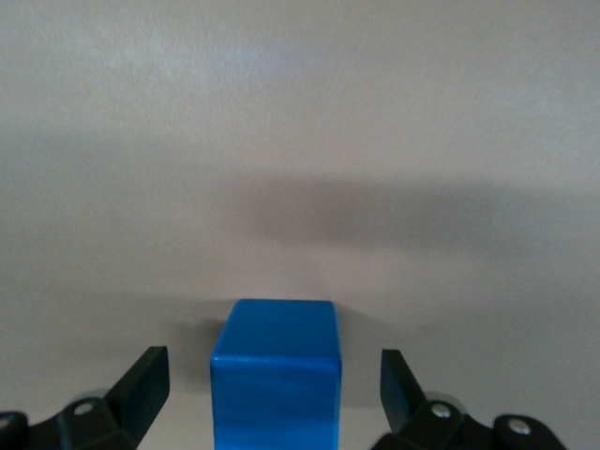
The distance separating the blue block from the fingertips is 3.8 centimetres.
